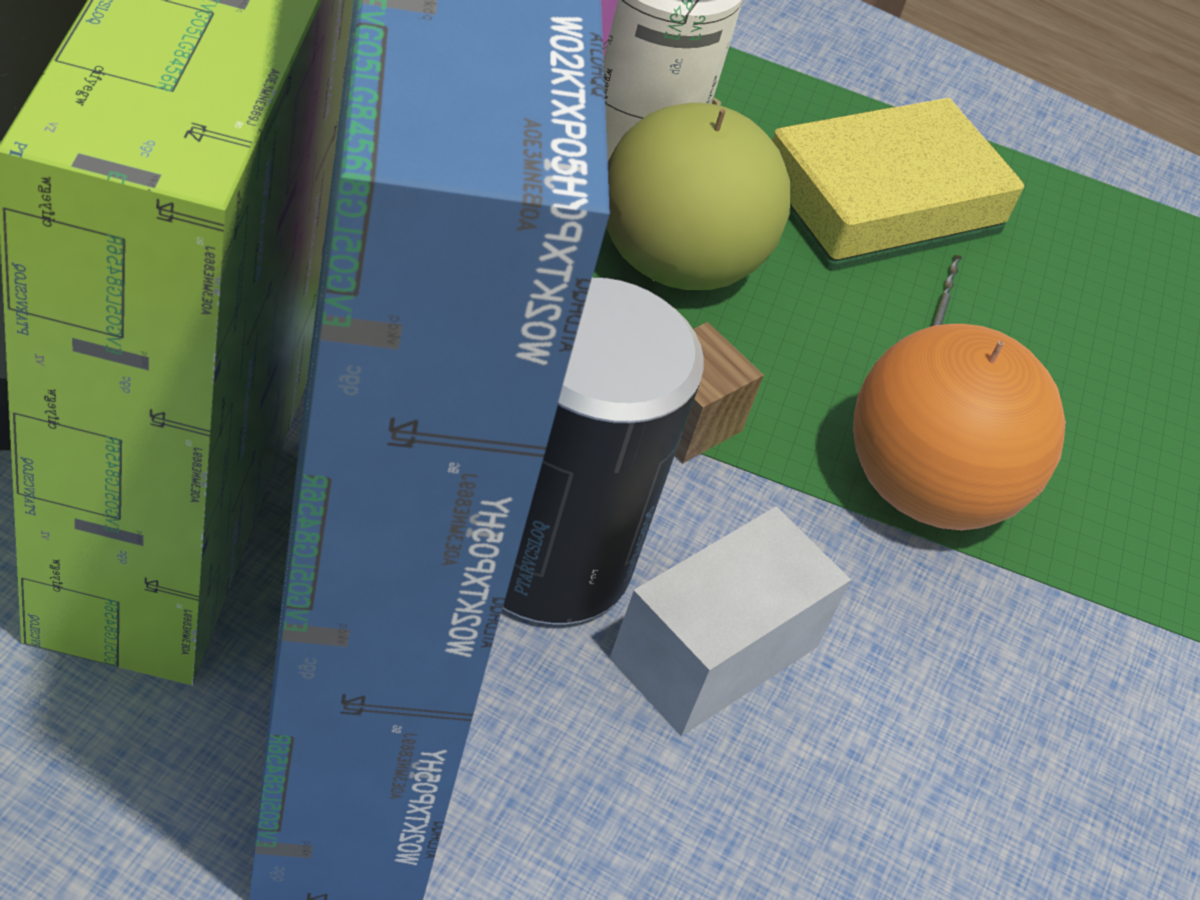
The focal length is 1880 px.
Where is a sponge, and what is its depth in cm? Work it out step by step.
Position in the image: (894, 182)
Endpoints: (886, 109), (917, 250)
Size in the image = sqrt((917 - 886)**2 + (250 - 109)**2) = 144 px
Actual size ~ 7.2 cm
Depth = focal length * actual size / size in the image = 1880 * 7.2 / 144 = 94.0 cm
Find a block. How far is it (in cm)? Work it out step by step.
Position in the image: (727, 619)
Endpoints: (631, 680), (823, 554)
Size in the image = sqrt((823 - 631)**2 + (680 - 554)**2) = 230 px
Actual size ~ 8.4 cm
Depth = focal length * actual size / size in the image = 1880 * 8.4 / 230 = 68.7 cm
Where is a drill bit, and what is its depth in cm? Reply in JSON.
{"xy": [946, 294], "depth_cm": 85.7}
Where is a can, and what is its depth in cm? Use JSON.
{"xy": [605, 454], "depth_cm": 62.1}
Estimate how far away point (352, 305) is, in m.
0.401
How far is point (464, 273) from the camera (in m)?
0.395
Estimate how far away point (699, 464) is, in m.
0.765
